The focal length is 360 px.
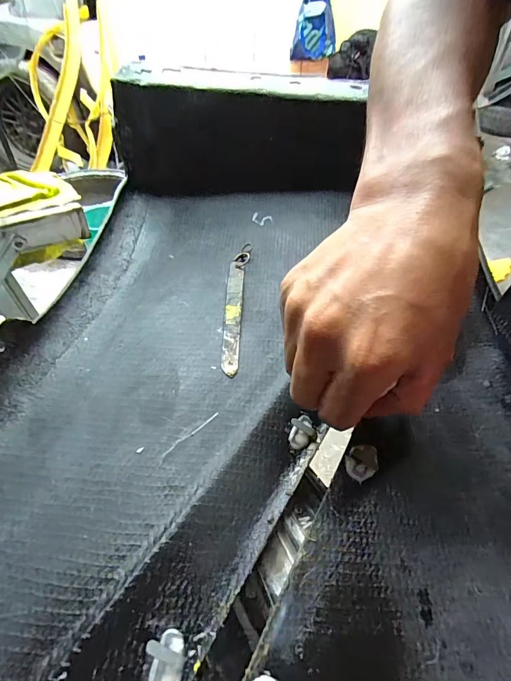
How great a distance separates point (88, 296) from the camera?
282 mm

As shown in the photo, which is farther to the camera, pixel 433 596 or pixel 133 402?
pixel 133 402

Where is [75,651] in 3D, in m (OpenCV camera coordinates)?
(-0.074, 0.128, 0.138)

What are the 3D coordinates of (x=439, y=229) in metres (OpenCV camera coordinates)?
(0.079, -0.048, 0.162)

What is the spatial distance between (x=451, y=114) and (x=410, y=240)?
0.08m

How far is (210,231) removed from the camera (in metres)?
0.34

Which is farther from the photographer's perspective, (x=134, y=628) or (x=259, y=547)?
(x=259, y=547)

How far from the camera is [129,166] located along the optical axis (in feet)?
1.19

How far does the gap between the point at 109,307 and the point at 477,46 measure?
0.28 metres

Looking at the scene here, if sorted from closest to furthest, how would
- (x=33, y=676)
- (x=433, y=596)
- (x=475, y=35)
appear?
(x=33, y=676) → (x=433, y=596) → (x=475, y=35)

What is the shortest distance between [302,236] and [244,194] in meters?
0.08

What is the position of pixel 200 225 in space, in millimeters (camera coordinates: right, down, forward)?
(-53, -106, 343)

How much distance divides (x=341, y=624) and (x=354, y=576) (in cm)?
2.0

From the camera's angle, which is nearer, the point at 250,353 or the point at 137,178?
the point at 250,353

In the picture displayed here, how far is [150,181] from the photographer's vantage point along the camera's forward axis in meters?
0.38

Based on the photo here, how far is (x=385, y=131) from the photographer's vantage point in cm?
21.1

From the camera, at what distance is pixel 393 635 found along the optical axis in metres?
0.15

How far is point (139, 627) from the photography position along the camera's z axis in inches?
5.84

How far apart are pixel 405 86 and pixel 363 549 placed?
0.24 metres

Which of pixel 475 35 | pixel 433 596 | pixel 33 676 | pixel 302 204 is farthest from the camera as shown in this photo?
pixel 302 204

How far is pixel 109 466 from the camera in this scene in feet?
0.65

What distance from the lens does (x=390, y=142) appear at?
203mm

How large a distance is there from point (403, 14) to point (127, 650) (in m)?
0.36
